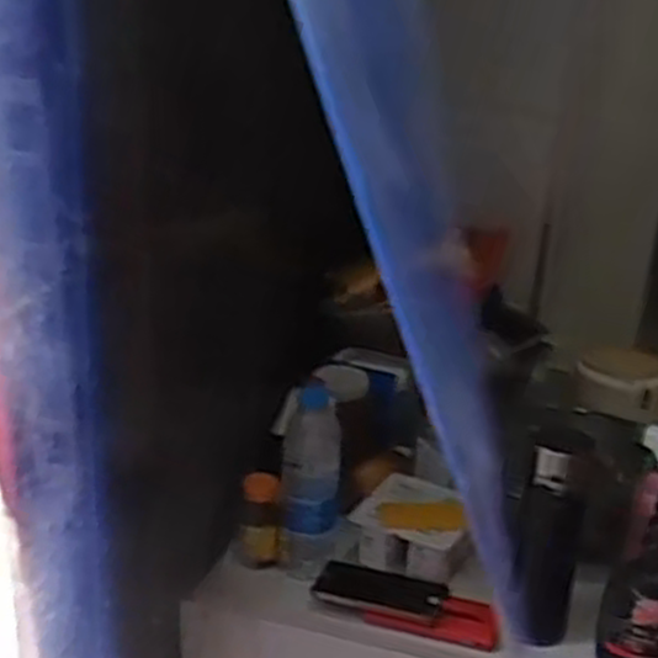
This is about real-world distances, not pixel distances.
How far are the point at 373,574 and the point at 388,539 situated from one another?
0.150 feet

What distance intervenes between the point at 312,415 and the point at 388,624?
0.23 meters

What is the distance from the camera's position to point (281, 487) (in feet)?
3.51

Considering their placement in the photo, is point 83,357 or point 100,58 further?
point 100,58

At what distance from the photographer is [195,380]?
4.259ft

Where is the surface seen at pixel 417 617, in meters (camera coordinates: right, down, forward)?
(0.091, 0.301, 0.987)

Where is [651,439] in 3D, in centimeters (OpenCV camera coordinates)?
(29.6, 10.2, 88.2)

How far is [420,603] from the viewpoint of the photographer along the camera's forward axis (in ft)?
3.27

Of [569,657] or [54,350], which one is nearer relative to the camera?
[54,350]

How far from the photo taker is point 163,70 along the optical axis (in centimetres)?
97.9

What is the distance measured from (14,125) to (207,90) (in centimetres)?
26.2

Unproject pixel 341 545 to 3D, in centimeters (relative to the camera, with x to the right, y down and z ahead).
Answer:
(1.5, 24.7, 109.2)

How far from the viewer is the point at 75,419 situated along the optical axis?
80.8 cm

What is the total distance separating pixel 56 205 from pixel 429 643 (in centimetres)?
57.4

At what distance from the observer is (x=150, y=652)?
38.64 inches

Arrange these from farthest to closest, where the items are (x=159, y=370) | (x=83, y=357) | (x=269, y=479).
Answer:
(x=159, y=370) > (x=269, y=479) > (x=83, y=357)

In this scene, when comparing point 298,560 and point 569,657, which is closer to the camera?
point 569,657

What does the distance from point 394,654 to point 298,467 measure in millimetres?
227

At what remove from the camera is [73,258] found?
0.76 metres

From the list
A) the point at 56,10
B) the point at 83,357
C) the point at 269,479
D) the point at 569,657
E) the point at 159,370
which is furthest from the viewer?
the point at 159,370

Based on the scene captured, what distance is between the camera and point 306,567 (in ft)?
3.58

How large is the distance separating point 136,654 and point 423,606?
296 millimetres

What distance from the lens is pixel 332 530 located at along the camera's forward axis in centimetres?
108.7
